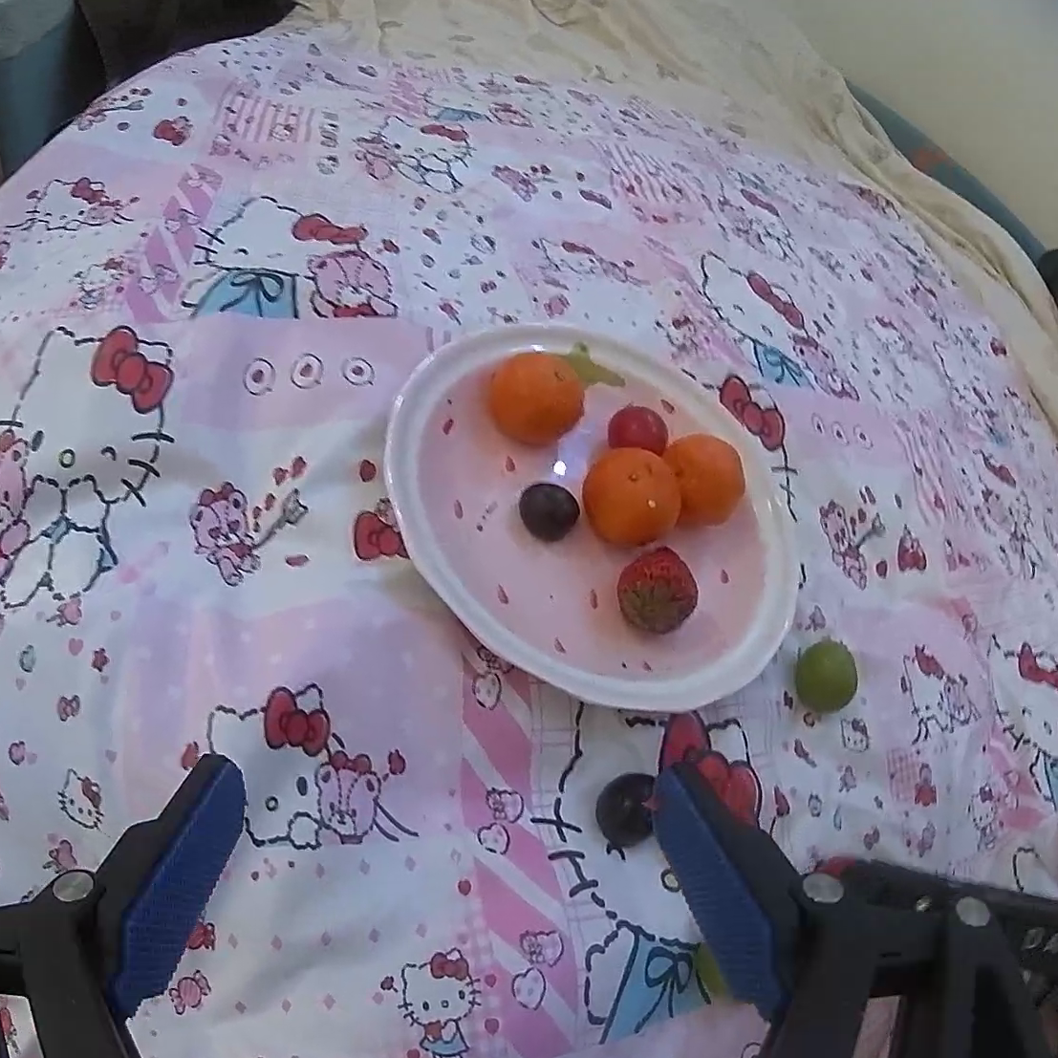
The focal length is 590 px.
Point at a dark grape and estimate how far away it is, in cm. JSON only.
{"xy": [546, 505], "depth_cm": 24.1}
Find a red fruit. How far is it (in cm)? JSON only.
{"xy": [636, 427], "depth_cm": 25.9}
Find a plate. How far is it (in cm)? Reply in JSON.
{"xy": [540, 604], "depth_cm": 23.5}
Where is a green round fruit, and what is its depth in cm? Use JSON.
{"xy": [827, 669], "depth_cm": 22.4}
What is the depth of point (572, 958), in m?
0.161
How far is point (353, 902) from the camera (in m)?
0.168
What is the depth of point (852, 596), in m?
0.264
